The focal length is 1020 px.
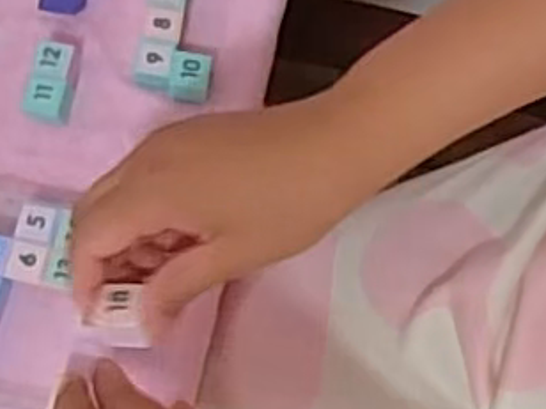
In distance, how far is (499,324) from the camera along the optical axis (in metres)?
0.48

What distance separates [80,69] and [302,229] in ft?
0.72

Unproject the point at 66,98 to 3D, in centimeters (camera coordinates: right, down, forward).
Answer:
(-11.2, -5.8, 55.5)

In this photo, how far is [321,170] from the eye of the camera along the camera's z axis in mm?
401

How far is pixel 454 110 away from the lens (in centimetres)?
39.9

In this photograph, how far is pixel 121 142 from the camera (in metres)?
0.56

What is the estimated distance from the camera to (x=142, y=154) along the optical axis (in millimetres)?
422

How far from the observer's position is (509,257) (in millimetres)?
477

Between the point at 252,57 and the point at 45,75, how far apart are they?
115 mm

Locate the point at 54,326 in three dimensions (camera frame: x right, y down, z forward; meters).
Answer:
(-0.116, 0.065, 0.541)

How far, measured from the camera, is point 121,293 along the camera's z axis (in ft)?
1.46

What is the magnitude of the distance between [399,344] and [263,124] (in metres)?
0.15

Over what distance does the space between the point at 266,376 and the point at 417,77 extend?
21.1 cm

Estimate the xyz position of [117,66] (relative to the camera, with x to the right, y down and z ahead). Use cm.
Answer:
(-8.7, -7.7, 57.1)

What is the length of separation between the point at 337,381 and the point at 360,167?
16.7cm

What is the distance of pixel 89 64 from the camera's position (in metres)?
0.57

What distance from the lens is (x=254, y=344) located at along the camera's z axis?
54.4 cm
